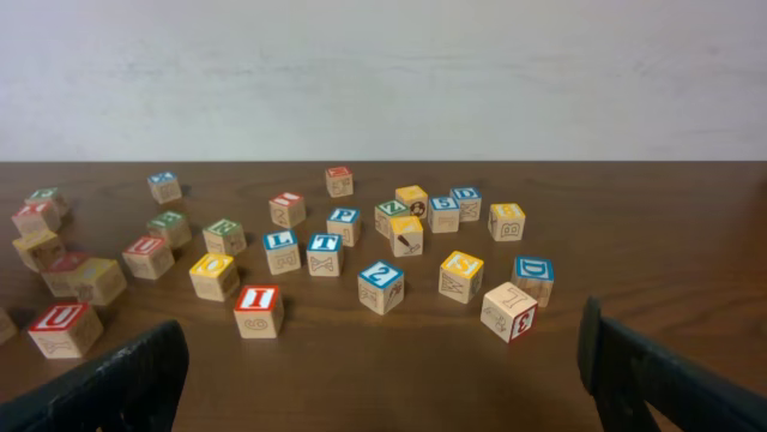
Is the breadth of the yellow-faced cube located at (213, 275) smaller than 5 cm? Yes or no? yes
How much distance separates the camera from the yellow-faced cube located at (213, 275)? roughly 33.9 cm
